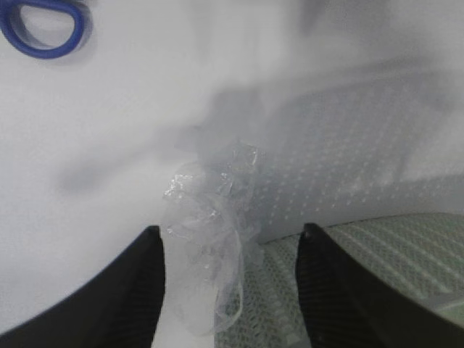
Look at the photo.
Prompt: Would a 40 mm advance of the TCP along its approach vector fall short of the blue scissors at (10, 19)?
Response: Yes

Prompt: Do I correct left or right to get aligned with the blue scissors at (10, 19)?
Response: Left

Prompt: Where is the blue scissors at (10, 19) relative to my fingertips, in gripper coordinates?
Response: Left by 96 mm, up by 64 mm, forward by 73 mm

